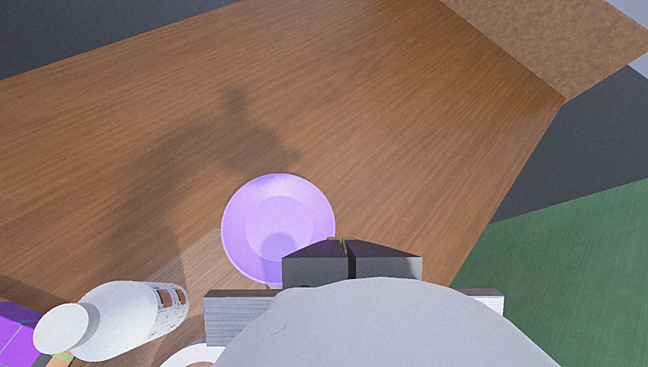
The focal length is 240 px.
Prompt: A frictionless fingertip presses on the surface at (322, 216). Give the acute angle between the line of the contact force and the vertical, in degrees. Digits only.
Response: 32

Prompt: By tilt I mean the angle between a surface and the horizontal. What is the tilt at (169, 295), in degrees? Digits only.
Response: 90

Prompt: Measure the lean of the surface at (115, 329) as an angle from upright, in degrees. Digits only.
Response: 27

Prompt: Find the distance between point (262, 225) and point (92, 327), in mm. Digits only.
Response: 229

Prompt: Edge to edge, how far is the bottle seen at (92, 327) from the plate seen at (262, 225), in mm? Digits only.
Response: 68

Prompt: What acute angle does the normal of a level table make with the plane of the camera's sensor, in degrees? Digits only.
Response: 64

